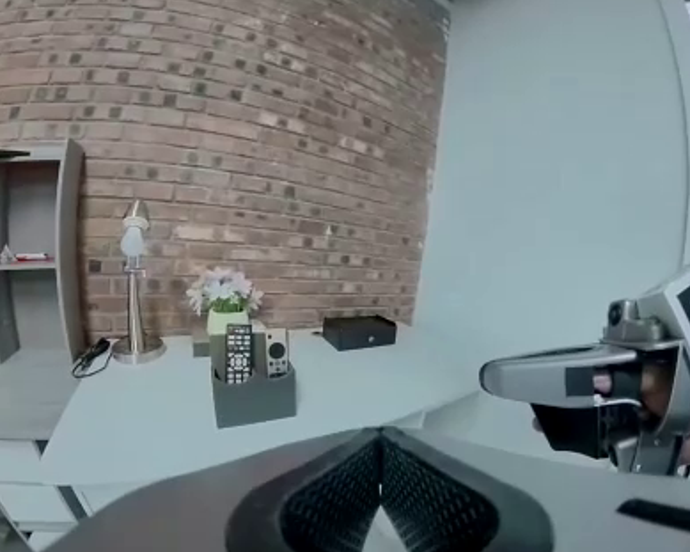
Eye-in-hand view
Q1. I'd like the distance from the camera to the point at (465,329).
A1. The point at (465,329) lies at roughly 42.9 inches from the camera.

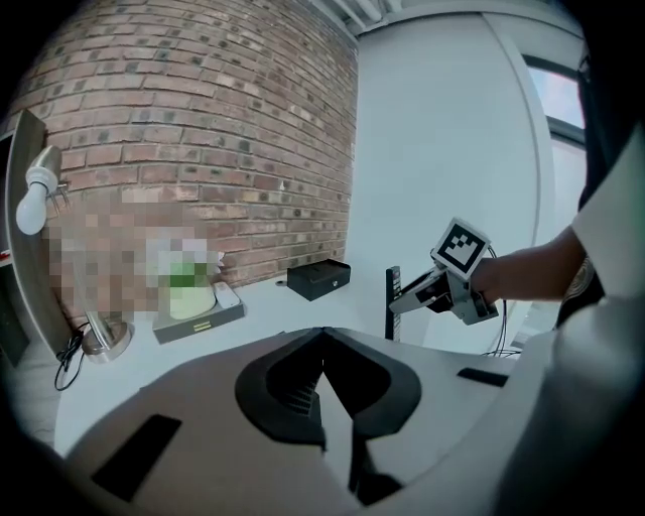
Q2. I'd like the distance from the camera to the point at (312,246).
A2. The point at (312,246) lies at roughly 32.0 inches from the camera.

